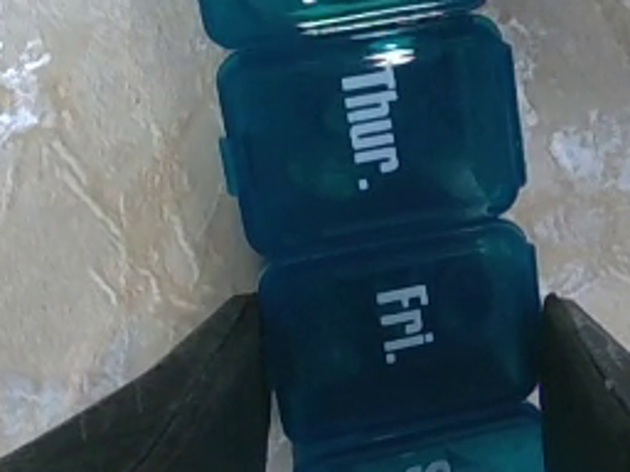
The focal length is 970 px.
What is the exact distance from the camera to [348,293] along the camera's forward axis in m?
0.13

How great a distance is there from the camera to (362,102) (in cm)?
12.7

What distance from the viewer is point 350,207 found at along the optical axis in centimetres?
13.1

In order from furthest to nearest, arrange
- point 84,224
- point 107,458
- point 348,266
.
point 84,224
point 348,266
point 107,458

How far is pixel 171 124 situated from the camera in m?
0.15

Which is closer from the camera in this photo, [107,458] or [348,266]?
[107,458]

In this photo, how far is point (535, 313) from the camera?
13.9 centimetres

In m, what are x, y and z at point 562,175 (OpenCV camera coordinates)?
(0.041, -0.010, 0.157)

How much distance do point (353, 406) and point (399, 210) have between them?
2.9cm

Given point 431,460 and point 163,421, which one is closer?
point 163,421

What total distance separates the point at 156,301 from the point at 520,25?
7.2cm

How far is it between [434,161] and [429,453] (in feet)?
0.14

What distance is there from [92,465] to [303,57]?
0.06 m

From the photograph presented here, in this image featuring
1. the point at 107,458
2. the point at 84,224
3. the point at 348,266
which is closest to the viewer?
the point at 107,458

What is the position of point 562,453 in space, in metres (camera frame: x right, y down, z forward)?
(0.032, 0.028, 0.125)

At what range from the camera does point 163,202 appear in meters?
0.15

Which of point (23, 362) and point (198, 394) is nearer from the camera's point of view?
point (198, 394)

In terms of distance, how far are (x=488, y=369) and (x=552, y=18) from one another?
0.06 meters

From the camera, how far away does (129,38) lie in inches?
5.74

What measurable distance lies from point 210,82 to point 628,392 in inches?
3.12

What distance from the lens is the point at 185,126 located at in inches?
5.91

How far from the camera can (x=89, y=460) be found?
86mm

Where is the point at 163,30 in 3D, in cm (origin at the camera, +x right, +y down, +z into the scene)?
(-2.2, -3.1, 14.6)
